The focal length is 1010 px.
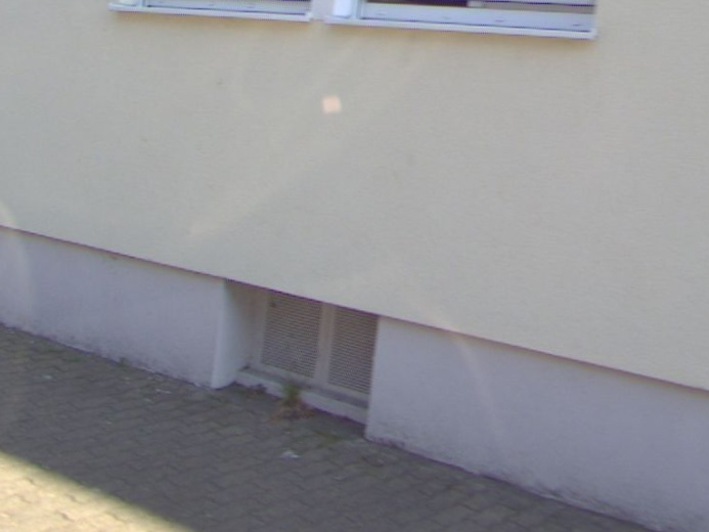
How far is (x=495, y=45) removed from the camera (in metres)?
4.27

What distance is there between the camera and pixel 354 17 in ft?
16.0

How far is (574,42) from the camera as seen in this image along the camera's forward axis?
3993 millimetres

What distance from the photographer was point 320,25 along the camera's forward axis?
4847 mm

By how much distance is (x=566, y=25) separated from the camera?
165 inches

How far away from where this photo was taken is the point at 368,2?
190 inches

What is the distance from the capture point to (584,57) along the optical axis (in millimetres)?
3999

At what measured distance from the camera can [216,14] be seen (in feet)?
18.1
